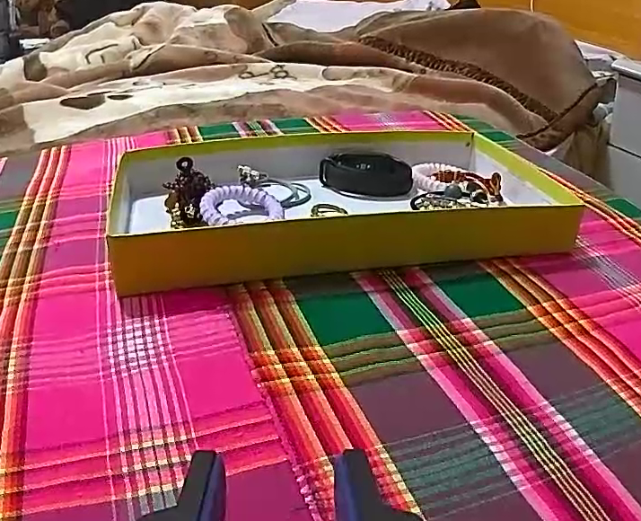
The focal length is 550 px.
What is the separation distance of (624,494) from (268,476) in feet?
0.43

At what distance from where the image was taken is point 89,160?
46.4 cm

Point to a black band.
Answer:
[365, 172]

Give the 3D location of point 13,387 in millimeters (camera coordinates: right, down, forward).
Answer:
(-130, 51, 204)

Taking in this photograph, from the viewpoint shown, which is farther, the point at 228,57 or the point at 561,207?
the point at 228,57

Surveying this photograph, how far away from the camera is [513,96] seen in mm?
946

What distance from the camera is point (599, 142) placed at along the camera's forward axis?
37.66 inches

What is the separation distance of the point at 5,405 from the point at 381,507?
0.566 feet

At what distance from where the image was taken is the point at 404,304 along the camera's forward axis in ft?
0.89

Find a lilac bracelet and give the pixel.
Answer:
(240, 204)

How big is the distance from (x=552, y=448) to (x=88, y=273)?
0.25 m

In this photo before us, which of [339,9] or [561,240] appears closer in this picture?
[561,240]

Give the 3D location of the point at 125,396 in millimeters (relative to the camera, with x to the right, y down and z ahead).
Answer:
(-78, 53, 205)

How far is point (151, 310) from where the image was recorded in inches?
10.20

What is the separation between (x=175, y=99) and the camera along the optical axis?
869 millimetres

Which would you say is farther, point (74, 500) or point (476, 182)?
point (476, 182)

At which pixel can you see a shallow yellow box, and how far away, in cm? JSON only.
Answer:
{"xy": [344, 241], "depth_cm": 28.6}

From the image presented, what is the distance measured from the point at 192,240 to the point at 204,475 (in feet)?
0.56

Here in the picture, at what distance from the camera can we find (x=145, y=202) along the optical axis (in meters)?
0.37

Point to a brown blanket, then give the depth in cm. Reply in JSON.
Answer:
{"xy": [200, 73], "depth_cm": 109.8}

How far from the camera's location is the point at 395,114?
2.010ft
